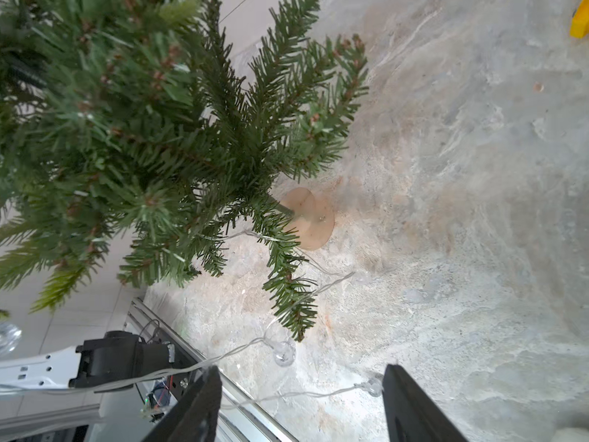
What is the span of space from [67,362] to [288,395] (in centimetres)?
35.8

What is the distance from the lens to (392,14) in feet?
1.288

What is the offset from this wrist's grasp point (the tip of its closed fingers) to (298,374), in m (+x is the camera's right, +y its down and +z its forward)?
(0.002, 0.133, 0.224)

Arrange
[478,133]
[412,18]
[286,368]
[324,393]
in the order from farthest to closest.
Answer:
1. [412,18]
2. [286,368]
3. [324,393]
4. [478,133]

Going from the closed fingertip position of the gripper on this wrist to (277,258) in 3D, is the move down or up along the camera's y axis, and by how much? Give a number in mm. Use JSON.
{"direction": "up", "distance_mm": 26}

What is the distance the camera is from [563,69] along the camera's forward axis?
0.752 feet

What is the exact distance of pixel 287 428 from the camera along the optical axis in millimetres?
305

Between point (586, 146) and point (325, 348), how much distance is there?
0.310 m

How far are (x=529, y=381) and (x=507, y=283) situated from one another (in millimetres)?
71

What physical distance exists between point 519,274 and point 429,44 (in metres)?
0.291

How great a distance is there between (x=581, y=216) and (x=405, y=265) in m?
0.142

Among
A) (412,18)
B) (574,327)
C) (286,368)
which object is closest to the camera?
(574,327)

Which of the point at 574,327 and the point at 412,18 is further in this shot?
the point at 412,18

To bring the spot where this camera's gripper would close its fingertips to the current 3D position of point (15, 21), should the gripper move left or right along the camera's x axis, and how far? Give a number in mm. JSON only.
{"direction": "left", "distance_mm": 139}

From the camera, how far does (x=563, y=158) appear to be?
0.689 feet

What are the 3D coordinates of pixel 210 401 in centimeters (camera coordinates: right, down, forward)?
(-2.8, 5.5, 8.0)

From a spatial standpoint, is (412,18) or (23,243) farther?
(412,18)

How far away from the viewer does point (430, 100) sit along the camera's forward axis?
1.013 ft

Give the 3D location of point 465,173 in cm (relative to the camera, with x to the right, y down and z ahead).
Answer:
(18.1, -4.6, 25.8)

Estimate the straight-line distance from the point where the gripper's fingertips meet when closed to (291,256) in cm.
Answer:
11.2

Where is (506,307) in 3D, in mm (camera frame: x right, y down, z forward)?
(184, 70, 204)

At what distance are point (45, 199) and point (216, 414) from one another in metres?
0.133

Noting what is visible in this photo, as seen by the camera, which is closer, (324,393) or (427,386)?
(427,386)

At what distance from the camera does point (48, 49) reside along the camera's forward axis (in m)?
0.124

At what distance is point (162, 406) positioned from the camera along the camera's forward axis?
47.3 cm

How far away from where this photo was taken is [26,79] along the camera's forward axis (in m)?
0.134

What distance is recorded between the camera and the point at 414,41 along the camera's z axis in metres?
0.351
